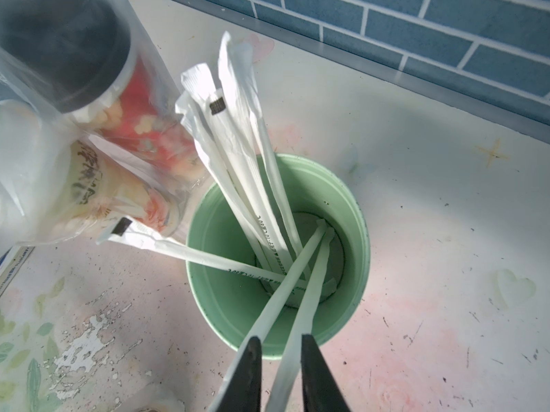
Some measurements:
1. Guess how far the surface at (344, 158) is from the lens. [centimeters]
30.0 cm
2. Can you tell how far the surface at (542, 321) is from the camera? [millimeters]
225 mm
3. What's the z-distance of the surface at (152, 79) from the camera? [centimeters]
19.7 cm
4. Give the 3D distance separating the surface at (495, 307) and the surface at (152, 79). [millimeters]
385 mm
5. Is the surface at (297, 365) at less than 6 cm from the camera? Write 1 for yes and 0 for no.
0
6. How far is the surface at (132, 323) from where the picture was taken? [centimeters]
30.0 cm
